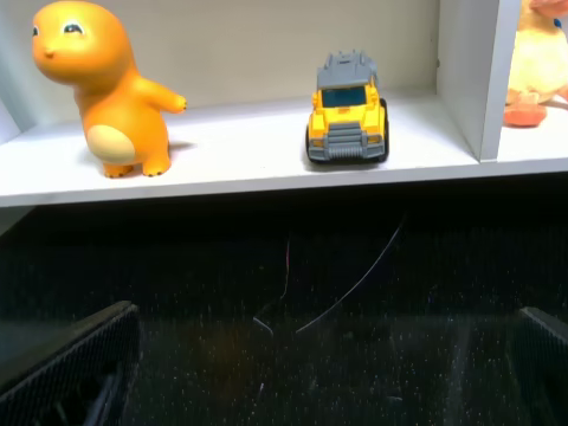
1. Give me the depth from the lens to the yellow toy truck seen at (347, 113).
278 mm
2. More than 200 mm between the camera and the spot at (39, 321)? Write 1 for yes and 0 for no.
1
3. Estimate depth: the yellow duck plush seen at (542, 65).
309 mm
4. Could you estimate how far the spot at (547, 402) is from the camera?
81 mm
